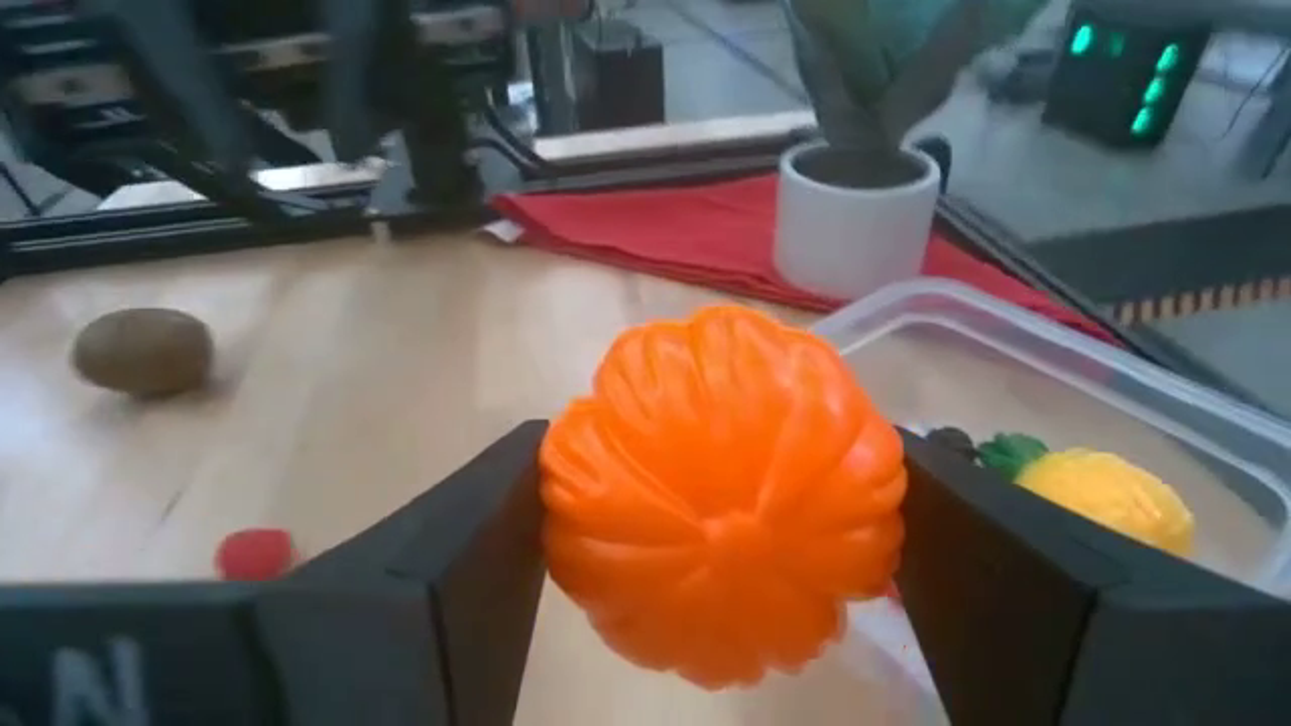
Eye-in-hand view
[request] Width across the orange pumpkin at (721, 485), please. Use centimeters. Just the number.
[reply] 4.5
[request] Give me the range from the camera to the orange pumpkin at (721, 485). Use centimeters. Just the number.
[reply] 7.7
